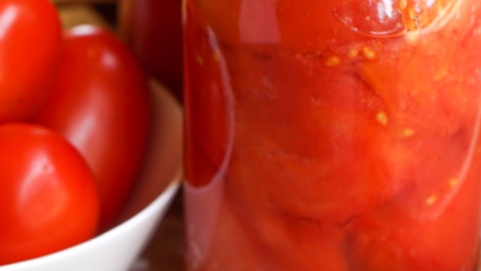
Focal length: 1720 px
estimated depth of point (108, 45) (inches) = 24
the red tomato located at (101, 110) to point (108, 45) straight line (inches) = 1
the red tomato located at (101, 110) z-depth (inches) = 23
point (307, 240) z-depth (inches) = 21
